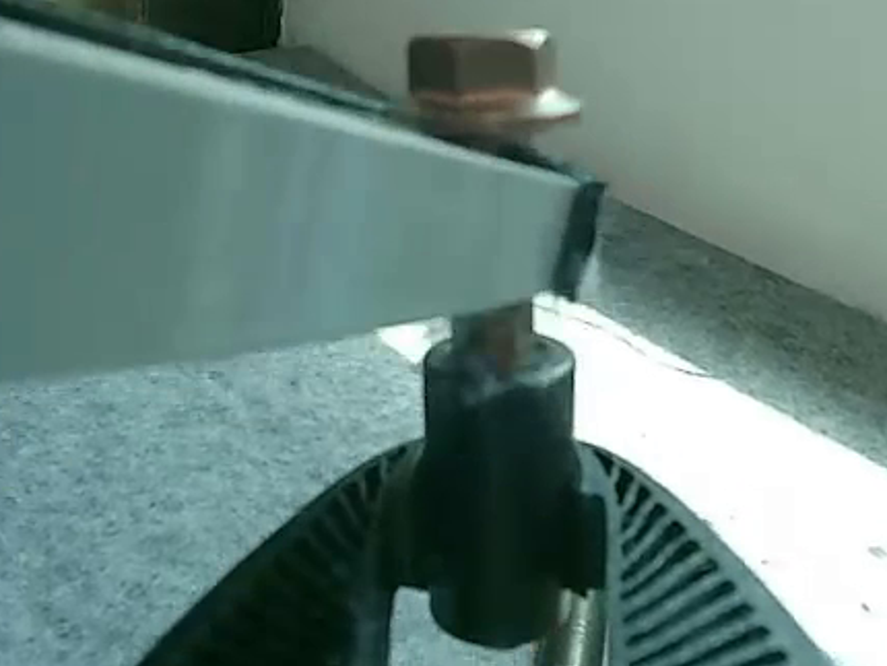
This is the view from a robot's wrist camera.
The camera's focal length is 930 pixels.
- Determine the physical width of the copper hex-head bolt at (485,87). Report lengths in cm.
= 1
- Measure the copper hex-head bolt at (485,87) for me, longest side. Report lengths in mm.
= 16
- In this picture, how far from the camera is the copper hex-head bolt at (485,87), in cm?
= 10
